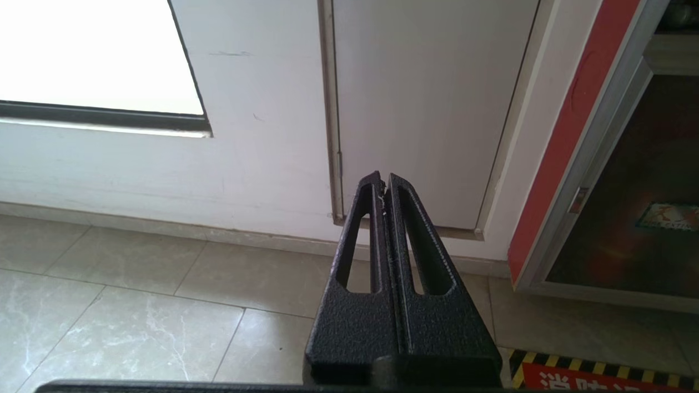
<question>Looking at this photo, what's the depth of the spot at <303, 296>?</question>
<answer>138.2 cm</answer>
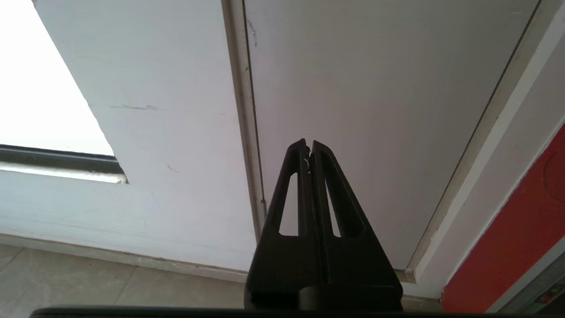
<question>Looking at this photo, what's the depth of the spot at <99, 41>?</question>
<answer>61.0 cm</answer>
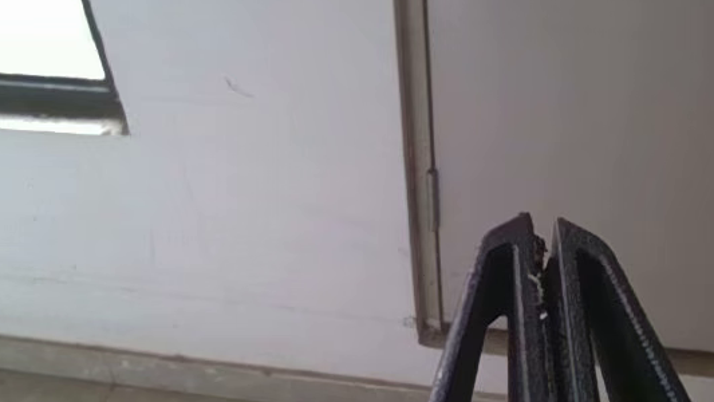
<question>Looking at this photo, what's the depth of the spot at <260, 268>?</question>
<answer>139.5 cm</answer>
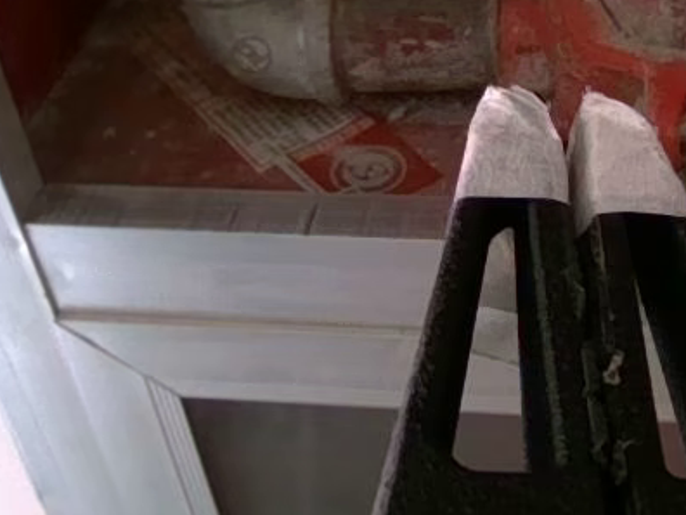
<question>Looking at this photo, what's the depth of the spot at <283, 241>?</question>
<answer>33.7 cm</answer>
